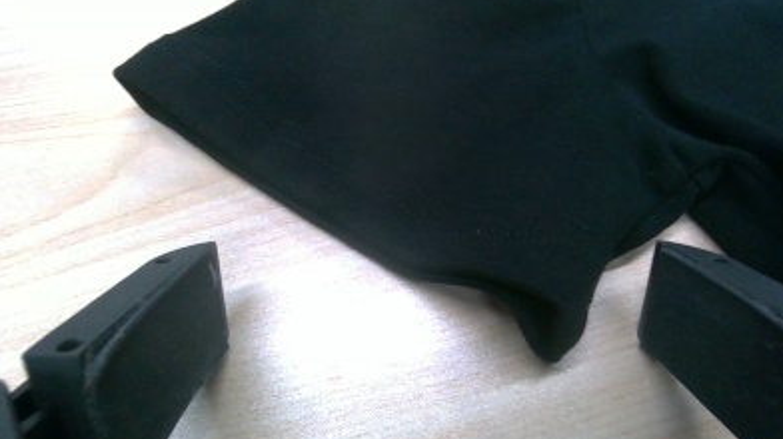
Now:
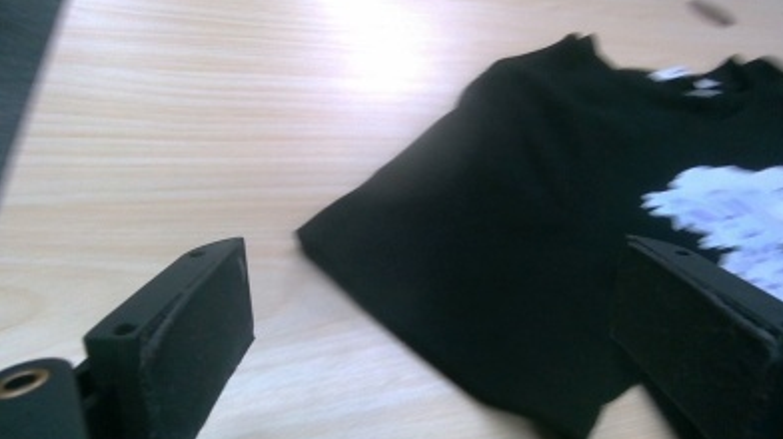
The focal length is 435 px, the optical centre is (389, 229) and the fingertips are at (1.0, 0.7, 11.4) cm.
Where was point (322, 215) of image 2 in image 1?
[165, 50]
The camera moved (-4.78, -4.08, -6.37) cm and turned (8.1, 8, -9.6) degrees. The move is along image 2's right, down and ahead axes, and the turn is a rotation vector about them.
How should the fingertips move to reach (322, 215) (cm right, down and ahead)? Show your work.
Same point in image 1: (165, 50)
Lens distortion: small
Without the rotation = (165, 50) rotated by (-8.1, -8, 9.6) degrees = (127, 67)
Parallax in x = 127 - 322 = -195 px
Pixels from centre = 127 - 389 = -262 px
Depth = (focal length × move right - pixels from centre × move ahead) / parallax = (435 × (-4.78) - (-262) × (-6.37)) / (-195) = (-2079.3 - 1668.94) / (-195) = -3748.24 / (-195) = 19.2 cm
Right of the camera = (x - centre x) × depth / focal length = (322 - 389) × 19.2 / 435 = -3.0 cm
Down from the camera = (y - centre y) × depth / focal length = (215 - 229) × 19.2 / 435 = -0.6 cm
From the fingertips = (right, down, depth) - fingertips = (-3.0, -0.6, 19.2) - (1.0, 0.7, 11.4) = (-4.0, -1.3, 7.8) cm
Between the fingers? no
